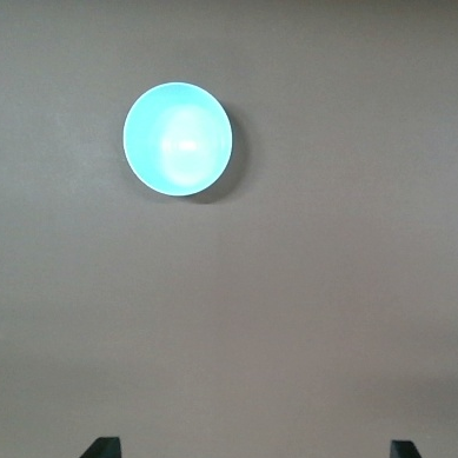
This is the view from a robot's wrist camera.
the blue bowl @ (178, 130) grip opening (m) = 0.117
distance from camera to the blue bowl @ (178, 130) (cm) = 52.8
